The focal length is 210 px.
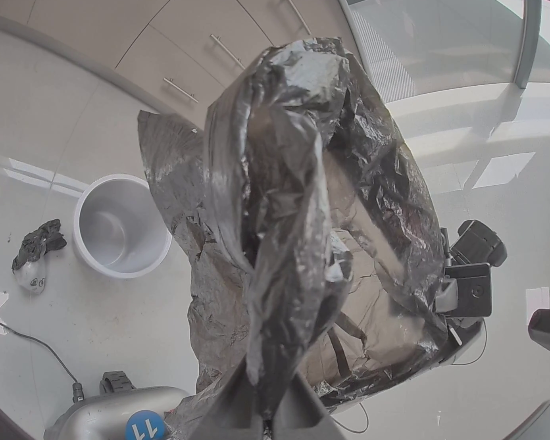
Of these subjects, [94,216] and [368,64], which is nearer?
[94,216]

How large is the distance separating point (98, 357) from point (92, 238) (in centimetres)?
35.9

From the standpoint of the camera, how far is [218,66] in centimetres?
56.9

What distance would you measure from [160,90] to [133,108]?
15.6 cm

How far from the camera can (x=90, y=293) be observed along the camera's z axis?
434 millimetres

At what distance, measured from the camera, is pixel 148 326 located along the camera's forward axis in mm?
564

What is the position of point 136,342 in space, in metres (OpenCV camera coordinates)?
(-0.451, 0.391, 0.510)

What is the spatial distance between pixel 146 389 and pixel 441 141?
1807 millimetres

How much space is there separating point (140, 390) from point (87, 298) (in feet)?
0.990

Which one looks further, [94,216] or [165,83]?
[165,83]

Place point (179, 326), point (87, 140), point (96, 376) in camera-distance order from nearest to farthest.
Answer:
point (96, 376) → point (87, 140) → point (179, 326)

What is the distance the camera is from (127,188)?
1.412 ft

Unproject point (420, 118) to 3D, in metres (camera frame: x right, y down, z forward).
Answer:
(0.972, -0.703, 1.159)

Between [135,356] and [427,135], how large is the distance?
6.083ft

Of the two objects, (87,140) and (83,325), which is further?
(87,140)

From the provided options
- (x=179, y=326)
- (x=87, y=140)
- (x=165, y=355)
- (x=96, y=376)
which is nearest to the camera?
(x=96, y=376)

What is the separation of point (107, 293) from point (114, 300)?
0.033 metres

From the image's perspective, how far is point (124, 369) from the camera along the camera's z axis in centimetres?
44.2

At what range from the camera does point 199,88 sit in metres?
0.642

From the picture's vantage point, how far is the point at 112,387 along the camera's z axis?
32.8 centimetres

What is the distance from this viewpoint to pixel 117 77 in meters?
0.565

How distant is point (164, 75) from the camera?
0.567m

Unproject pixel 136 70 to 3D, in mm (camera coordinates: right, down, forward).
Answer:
(-449, -516, 521)
